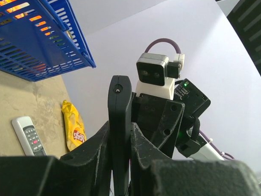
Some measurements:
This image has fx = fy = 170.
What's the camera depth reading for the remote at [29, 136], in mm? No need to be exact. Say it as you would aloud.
three hundred eighty-three millimetres
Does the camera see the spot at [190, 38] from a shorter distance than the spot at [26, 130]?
no
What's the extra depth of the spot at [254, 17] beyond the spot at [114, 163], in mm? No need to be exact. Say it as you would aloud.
two thousand twelve millimetres
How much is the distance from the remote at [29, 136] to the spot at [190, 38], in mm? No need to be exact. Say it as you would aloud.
eight hundred forty-nine millimetres
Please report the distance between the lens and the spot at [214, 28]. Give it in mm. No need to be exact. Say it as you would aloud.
eight hundred eighty millimetres
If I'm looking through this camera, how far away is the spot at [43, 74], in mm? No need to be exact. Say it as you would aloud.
four hundred ninety-six millimetres
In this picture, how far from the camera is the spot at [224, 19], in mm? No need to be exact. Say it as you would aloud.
eight hundred eighty-five millimetres
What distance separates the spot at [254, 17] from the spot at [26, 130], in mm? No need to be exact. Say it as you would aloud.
two thousand seven hundred seventy-one millimetres
